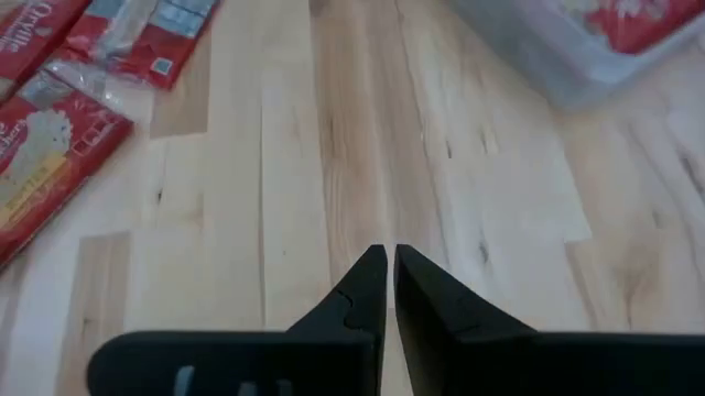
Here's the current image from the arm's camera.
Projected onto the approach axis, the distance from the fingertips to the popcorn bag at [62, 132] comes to 17.0 cm.
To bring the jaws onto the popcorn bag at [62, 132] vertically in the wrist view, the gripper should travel 1.0 cm up.
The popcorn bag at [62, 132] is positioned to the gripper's left.
